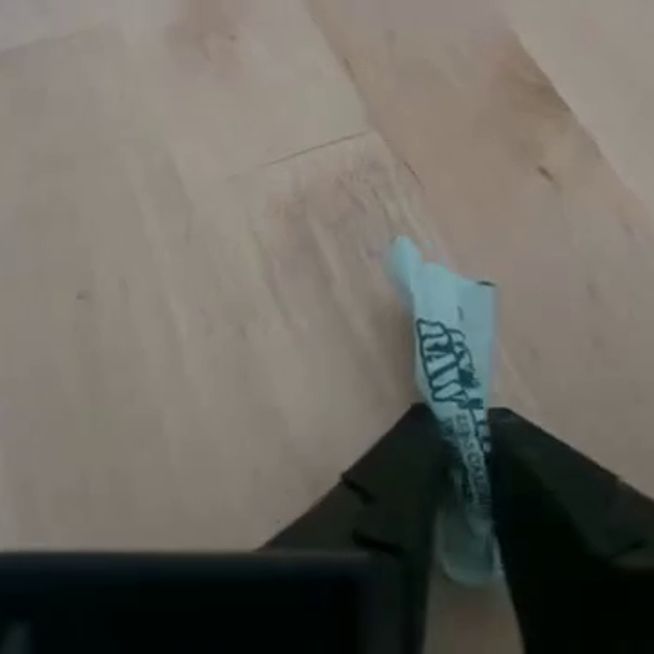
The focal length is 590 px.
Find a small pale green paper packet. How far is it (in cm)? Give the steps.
Pixel: (455, 393)
Opposite edges: (441, 265), (489, 585)
Span in the image = sqrt((489 - 441)**2 + (585 - 265)**2) = 324 px
Real span ~ 5.1 cm
Distance from the camera = focal length * real span / span in the image = 590 * 5.1 / 324 = 9.3 cm
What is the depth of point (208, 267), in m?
0.105
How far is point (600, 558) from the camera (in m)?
0.058
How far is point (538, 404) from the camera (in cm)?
10.2
